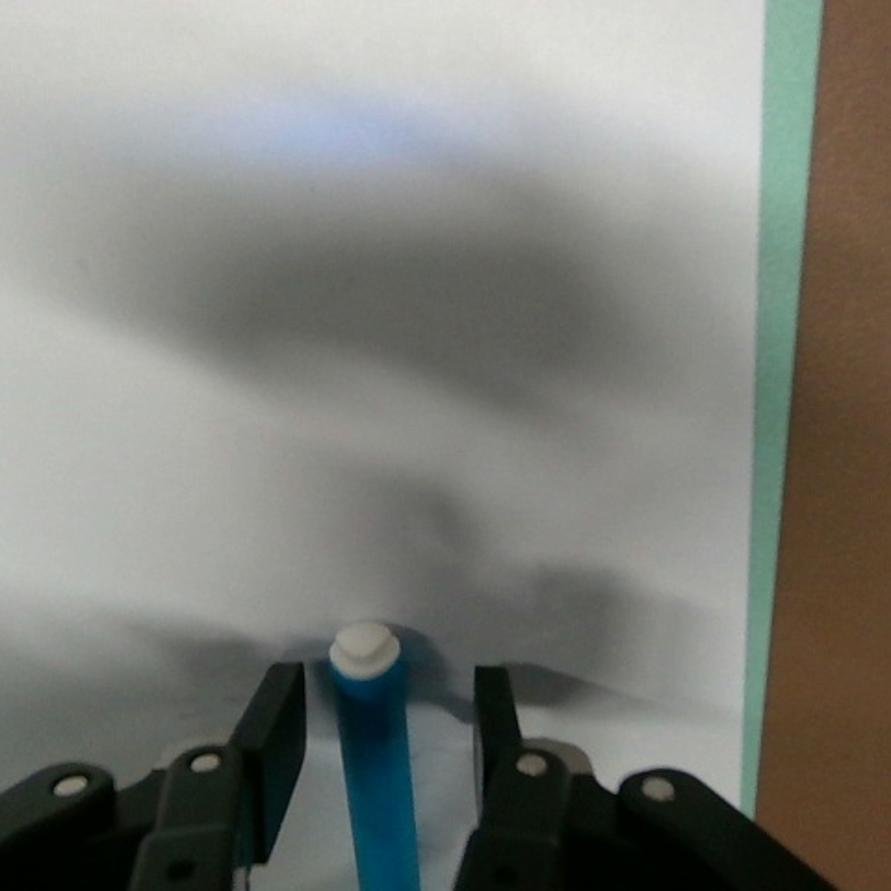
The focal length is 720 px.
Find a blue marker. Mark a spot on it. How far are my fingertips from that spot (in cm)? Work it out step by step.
Where the fingertips would meet: at (393, 710), depth ≈ 16.4 cm
Blue marker: at (364, 654), depth ≈ 15.1 cm
Ahead = object depth − fingertip depth = 15.1 − 16.4 = -1.3 cm
Right of the fingertips ≈ -0.5 cm
Down from the fingertips ≈ -1.6 cm
Total distance = √(ahead² + right² + down²) = √((-1.3)² + (-0.5)² + (-1.6)²) = 2.1 cm
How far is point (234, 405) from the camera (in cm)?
14.5
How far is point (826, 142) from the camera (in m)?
0.13
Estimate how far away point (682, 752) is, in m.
0.17
